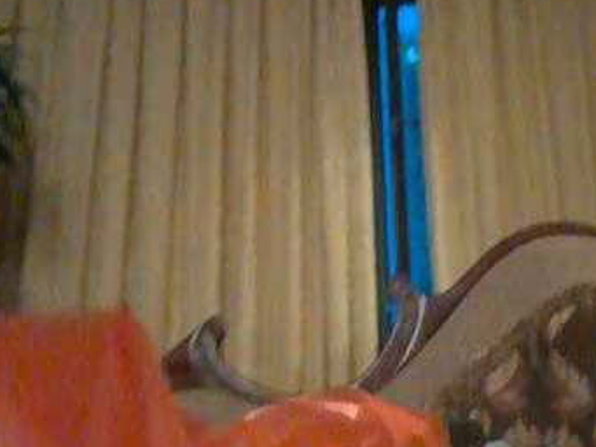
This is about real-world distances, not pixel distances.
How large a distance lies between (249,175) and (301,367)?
646 millimetres

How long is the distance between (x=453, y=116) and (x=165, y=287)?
132.1 centimetres

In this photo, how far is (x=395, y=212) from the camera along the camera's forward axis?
2531 mm

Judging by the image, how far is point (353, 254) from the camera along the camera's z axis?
2.30 meters

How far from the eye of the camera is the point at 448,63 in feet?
8.28

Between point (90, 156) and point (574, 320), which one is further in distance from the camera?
point (90, 156)

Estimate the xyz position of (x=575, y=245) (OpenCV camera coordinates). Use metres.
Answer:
(0.888, 0.051, 1.696)

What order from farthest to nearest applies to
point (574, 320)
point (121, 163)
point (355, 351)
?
point (121, 163) → point (355, 351) → point (574, 320)

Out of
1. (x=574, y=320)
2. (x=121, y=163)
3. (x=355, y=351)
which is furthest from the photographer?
(x=121, y=163)

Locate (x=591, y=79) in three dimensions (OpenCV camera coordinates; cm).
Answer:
(134.2, -50.1, 242.9)

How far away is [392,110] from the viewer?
2646 millimetres

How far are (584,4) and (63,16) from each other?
7.770ft

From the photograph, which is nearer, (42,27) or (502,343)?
(502,343)

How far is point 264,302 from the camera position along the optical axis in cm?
229.6

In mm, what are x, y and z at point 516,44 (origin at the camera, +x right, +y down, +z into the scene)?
(1008, -624, 2515)

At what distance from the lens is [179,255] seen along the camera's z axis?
7.839 feet

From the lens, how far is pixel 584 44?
247.6 centimetres

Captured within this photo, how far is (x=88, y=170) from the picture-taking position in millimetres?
2536

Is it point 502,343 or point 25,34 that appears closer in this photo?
point 502,343

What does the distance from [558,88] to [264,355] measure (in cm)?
156.6

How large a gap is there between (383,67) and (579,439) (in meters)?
1.77

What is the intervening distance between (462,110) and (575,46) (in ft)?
2.00

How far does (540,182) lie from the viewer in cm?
233.8
